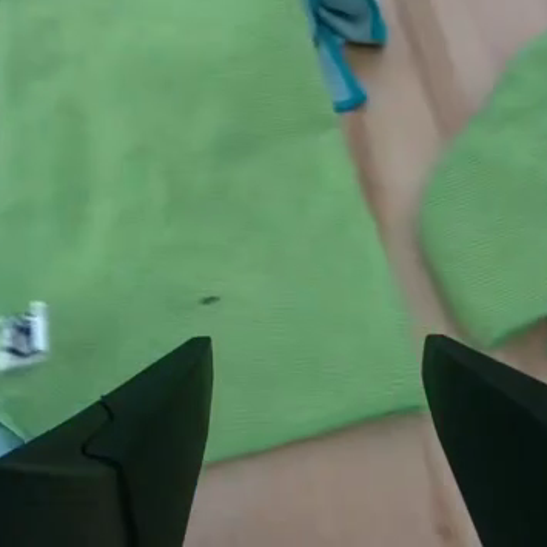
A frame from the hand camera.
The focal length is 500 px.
1. if the hand moves 5 inches straight ahead, does it still fall short of the green cloth near (165, 194)
(yes/no)
Yes.
2. How far should the hand move laterally to line up with the green cloth near (165, 194)? Reply in plain English.
Relative to the jaws, the side-to-side position of the green cloth near (165, 194) is 2.6 inches to the left.
